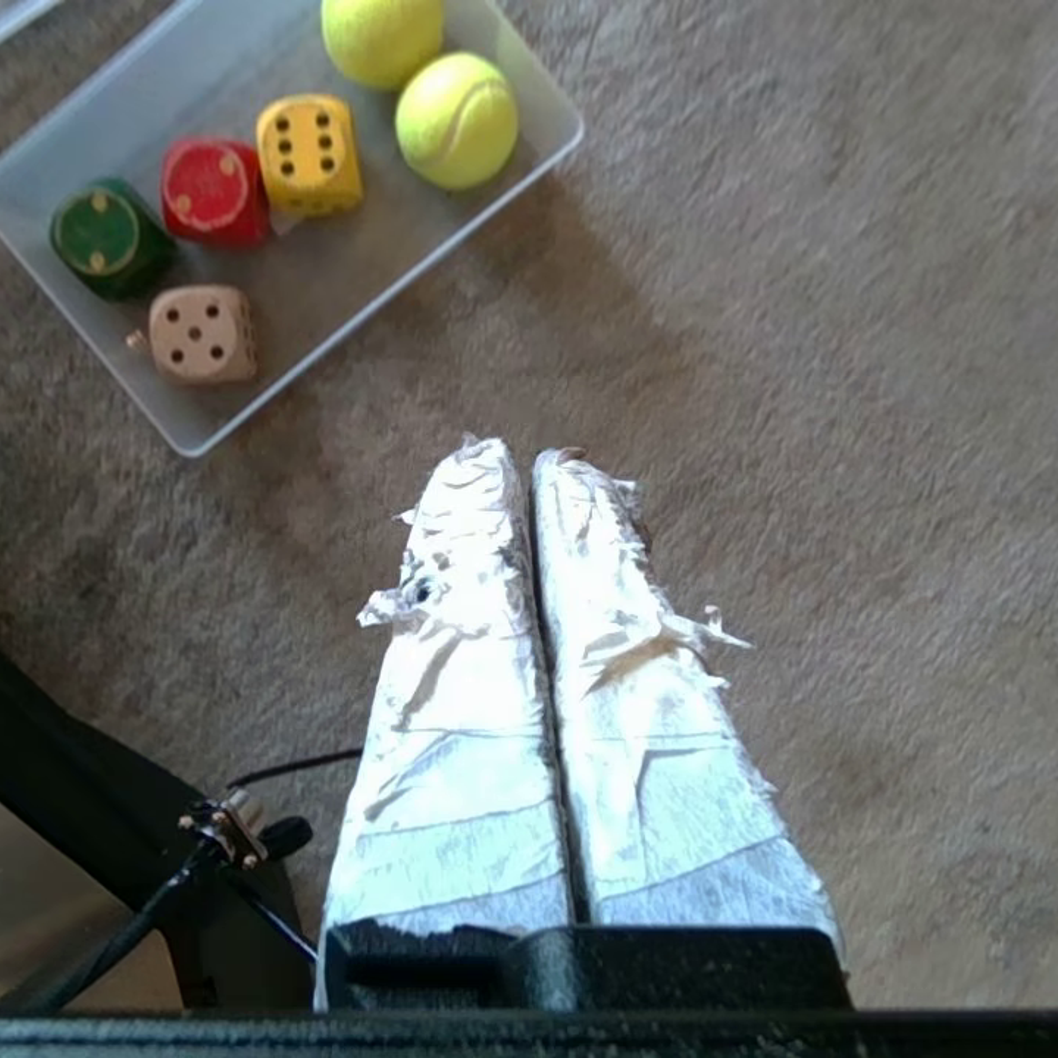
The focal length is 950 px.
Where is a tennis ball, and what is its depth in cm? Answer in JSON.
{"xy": [460, 100], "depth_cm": 47.6}
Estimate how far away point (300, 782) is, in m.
0.58
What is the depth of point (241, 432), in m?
0.56
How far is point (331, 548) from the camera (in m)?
0.57
